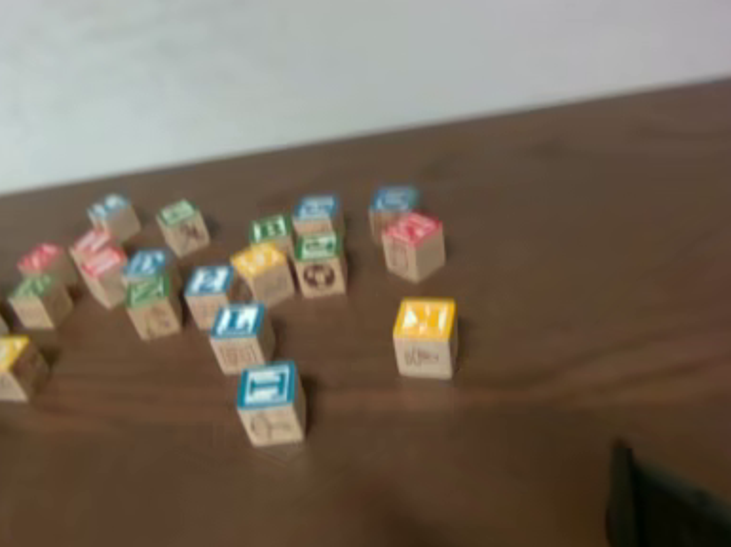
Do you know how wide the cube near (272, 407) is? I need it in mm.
Roughly 34 mm.
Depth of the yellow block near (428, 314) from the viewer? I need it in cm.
Depth: 33.7 cm.
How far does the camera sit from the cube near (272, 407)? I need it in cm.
Looks like 31.2 cm.
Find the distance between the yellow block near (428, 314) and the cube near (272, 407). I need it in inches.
Close to 3.9 in.
